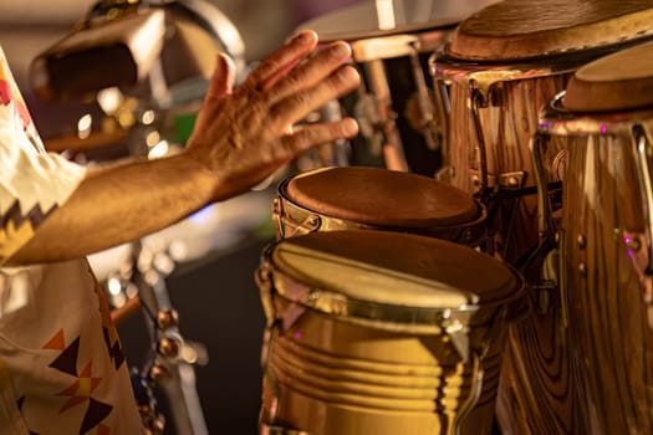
The surface at (x=652, y=95) nearer to the lens than the surface at (x=382, y=111)? True or false?
=> true
From where this photo was taken, how far away is the surface at (x=545, y=282)? Give it in m.
=> 1.45 metres
Depth estimate for the drumhead skin at (x=389, y=272), please. Give it in m.
=> 1.36 metres
From this vantage point, how far off is the bongo drum at (x=377, y=204)? Give it in m.
=> 1.54 metres
Depth estimate for the surface at (x=340, y=286), please. Give it in m.
=> 1.33 metres
Please compute the straight-line distance between the drumhead skin at (x=389, y=272) and the bongo drum at (x=377, y=204). Give it in m.
=> 0.19 metres
